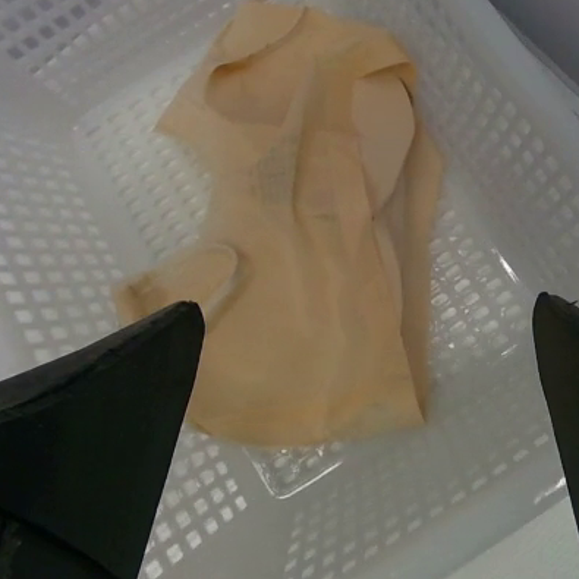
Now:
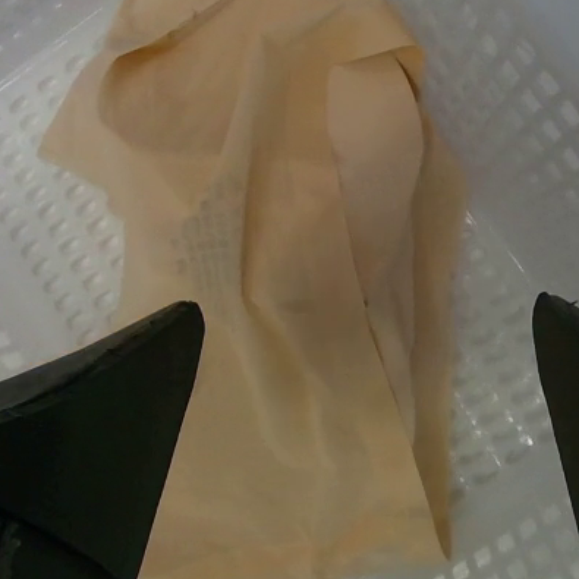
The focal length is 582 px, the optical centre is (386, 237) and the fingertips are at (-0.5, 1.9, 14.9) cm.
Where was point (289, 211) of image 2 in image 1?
[324, 161]
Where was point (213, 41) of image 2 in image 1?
[278, 62]
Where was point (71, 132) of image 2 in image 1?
[178, 116]
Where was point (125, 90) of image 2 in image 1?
[220, 87]
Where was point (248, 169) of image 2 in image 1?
[300, 132]
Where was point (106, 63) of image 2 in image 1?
[205, 74]
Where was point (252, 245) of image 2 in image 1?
[300, 179]
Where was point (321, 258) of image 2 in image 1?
[344, 189]
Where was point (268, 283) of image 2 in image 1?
[309, 202]
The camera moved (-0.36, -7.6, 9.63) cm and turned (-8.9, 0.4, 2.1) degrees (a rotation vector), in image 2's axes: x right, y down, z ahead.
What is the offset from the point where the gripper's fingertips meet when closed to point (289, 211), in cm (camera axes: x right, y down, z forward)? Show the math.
Same point in image 1: (324, 161)
Lens distortion: small
Without the rotation = (324, 161) rotated by (8.9, -0.4, -2.1) degrees = (313, 69)
Shift in y = 69 - 211 = -142 px
Pixels from centre = 69 - 237 = -168 px
Depth = (focal length × move down - pixels from centre × move ahead) / shift = (582 × (-7.6) - (-168) × 9.63) / (-142) = (-4423.2 - (-1617.84)) / (-142) = -2805.36 / (-142) = 19.8 cm
Right of the camera = (x - centre x) × depth / focal length = (289 - 386) × 19.8 / 582 = -3.3 cm
Down from the camera = (y - centre y) × depth / focal length = (211 - 237) × 19.8 / 582 = -0.9 cm
Offset = (right, down, depth) - fingertips = (-3.3, -0.9, 19.8) - (-0.5, 1.9, 14.9) = (-2.8, -2.8, 4.9) cm
Would the fingertips close on that exact spot? no
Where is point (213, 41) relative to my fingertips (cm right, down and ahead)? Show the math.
Same point in image 1: (278, 62)
Lens distortion: small
Without the rotation = (278, 62) rotated by (8.9, -0.4, -2.1) degrees = (259, -38)
Shift in y = -38 - 41 = -79 px
Pixels from centre = -38 - 237 = -275 px
Depth = (focal length × move down - pixels from centre × move ahead) / shift = (582 × (-7.6) - (-275) × 9.63) / (-79) = (-4423.2 - (-2648.25)) / (-79) = -1774.95 / (-79) = 22.5 cm
Right of the camera = (x - centre x) × depth / focal length = (213 - 386) × 22.5 / 582 = -6.7 cm
Down from the camera = (y - centre y) × depth / focal length = (41 - 237) × 22.5 / 582 = -7.6 cm
Offset = (right, down, depth) - fingertips = (-6.7, -7.6, 22.5) - (-0.5, 1.9, 14.9) = (-6.2, -9.5, 7.6) cm
Would the fingertips close on that exact spot? no
